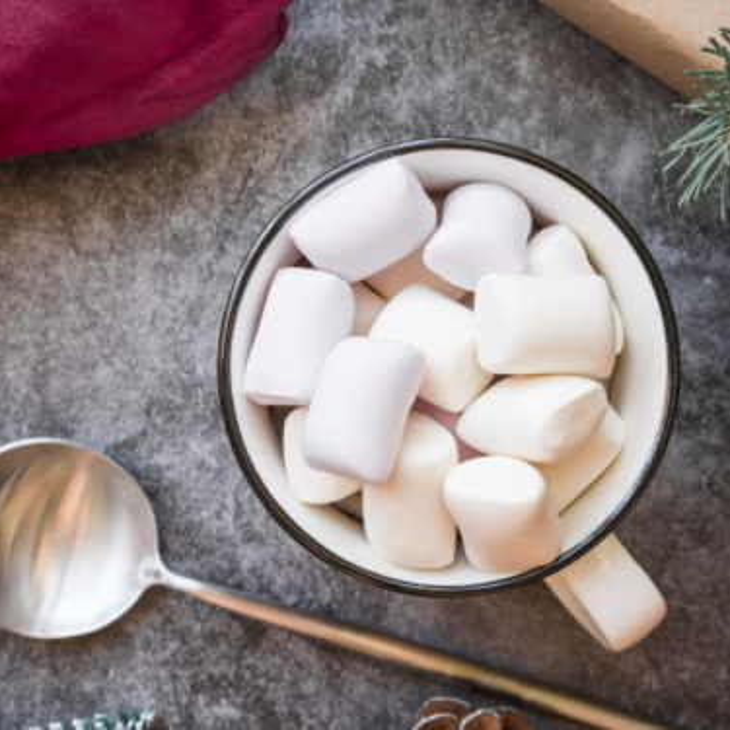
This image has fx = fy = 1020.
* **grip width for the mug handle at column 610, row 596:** 1.5 cm
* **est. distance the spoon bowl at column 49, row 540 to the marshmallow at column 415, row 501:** 8.8 cm
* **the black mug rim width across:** 7.8 cm
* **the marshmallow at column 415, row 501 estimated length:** 2.6 cm
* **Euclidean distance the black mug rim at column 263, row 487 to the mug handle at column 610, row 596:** 6.8 cm
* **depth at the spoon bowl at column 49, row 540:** 21.3 cm
